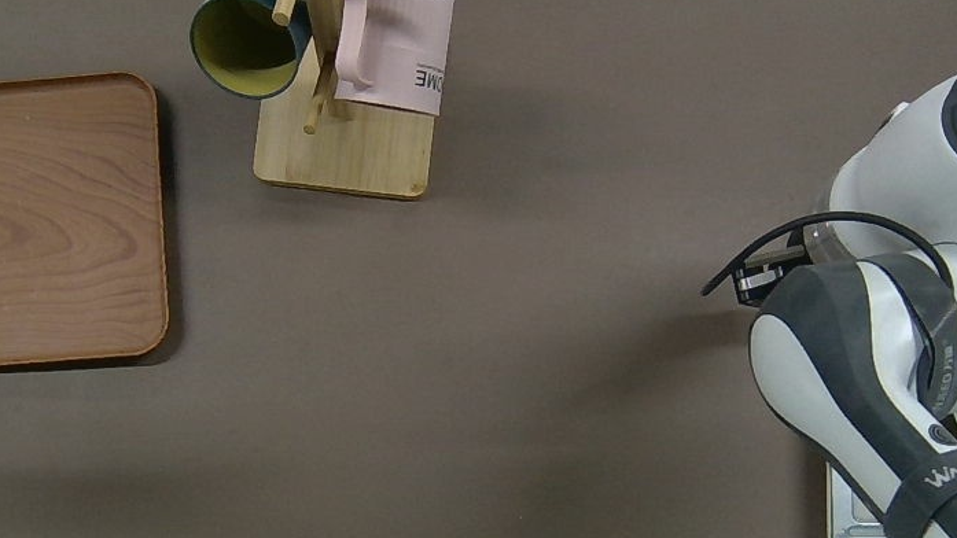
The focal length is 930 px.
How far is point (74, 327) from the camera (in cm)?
84.7
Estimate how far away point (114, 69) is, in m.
0.874
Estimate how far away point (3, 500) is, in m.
0.839
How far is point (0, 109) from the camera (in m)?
0.873
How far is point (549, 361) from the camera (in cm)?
85.5
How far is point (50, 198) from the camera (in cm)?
85.7
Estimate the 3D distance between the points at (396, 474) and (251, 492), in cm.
13.1
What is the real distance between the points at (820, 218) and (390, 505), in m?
0.426
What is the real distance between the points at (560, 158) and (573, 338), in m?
0.172
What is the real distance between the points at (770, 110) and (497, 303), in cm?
31.9
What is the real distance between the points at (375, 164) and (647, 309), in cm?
28.5
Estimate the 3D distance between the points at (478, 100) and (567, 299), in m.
0.206
